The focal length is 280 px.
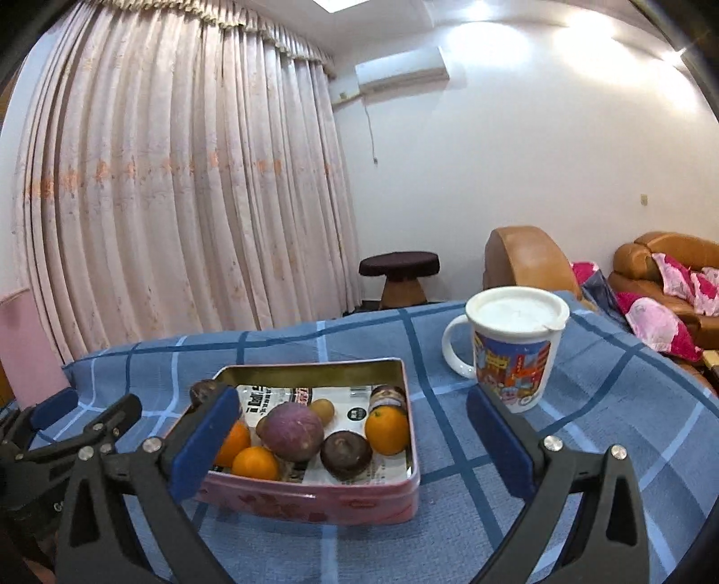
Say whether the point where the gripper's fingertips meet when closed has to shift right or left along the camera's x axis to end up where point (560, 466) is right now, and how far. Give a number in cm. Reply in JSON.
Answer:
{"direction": "right", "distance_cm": 5.6}

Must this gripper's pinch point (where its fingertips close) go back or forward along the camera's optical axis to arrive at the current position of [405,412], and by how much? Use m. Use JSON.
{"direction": "forward", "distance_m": 0.075}

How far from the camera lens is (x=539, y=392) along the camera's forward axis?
0.666 ft

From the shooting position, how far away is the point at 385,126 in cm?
208.0

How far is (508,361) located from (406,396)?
88 mm

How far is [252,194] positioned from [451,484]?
1.639 metres

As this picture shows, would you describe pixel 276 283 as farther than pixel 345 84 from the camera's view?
No

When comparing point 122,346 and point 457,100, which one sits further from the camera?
point 457,100

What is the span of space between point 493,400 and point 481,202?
93.64 inches

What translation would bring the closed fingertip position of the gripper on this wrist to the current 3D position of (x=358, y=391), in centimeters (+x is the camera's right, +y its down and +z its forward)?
(0.7, 5.2, 15.2)

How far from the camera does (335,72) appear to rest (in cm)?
197.0

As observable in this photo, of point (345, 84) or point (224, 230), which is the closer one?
point (224, 230)

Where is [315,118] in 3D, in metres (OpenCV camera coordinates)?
(-0.291, -1.569, 1.879)

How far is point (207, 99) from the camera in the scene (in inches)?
39.45

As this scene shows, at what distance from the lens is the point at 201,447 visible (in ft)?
0.233

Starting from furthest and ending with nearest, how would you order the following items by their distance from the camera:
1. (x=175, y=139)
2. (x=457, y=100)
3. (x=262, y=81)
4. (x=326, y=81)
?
(x=326, y=81), (x=457, y=100), (x=262, y=81), (x=175, y=139)

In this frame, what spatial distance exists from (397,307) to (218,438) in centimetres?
202.3

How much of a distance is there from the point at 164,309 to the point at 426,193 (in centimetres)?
213.9

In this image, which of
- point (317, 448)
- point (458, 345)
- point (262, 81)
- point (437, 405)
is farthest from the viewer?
point (262, 81)

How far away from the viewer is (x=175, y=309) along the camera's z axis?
1.104 m

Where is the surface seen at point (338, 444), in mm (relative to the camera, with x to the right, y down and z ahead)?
(-10, 103, 190)

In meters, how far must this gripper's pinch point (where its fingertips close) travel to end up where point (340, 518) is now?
0.100

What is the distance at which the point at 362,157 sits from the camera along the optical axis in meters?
2.280

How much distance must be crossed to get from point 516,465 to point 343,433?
0.516 feet

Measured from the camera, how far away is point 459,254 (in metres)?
2.269

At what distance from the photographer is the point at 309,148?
1.897 metres

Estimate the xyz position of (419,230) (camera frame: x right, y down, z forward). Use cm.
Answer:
(61.0, -68.9, 234.9)
